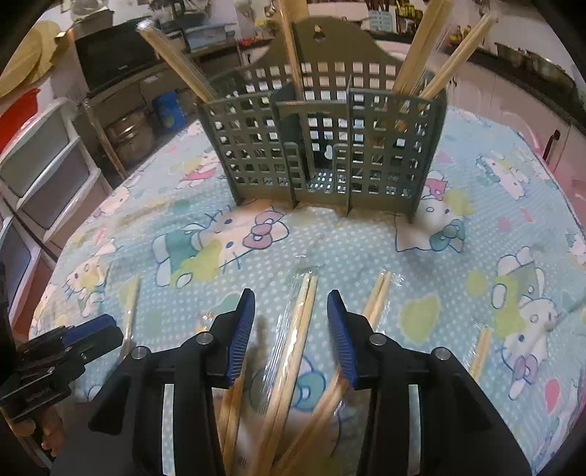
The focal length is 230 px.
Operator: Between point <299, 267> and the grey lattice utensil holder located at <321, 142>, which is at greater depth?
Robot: grey lattice utensil holder located at <321, 142>
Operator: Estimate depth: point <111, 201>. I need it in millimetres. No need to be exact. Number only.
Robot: 280
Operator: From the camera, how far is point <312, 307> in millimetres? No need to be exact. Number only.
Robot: 142
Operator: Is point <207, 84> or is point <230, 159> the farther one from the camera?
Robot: point <230, 159>
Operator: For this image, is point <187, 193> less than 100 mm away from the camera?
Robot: no
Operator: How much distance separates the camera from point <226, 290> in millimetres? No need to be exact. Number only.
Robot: 159
